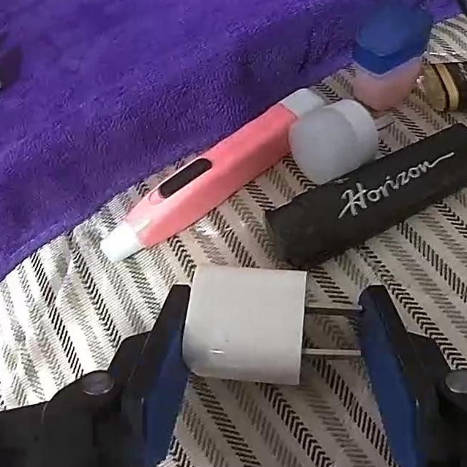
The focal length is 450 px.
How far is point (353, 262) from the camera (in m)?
0.135
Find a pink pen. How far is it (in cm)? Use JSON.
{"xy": [204, 179], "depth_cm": 13.7}
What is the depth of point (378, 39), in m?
0.142
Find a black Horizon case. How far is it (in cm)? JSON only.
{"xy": [380, 194], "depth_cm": 13.5}
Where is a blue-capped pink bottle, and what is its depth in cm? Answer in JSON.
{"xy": [391, 62], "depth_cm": 14.4}
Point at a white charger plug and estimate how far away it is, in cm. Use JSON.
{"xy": [244, 326], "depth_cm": 9.9}
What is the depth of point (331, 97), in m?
0.172
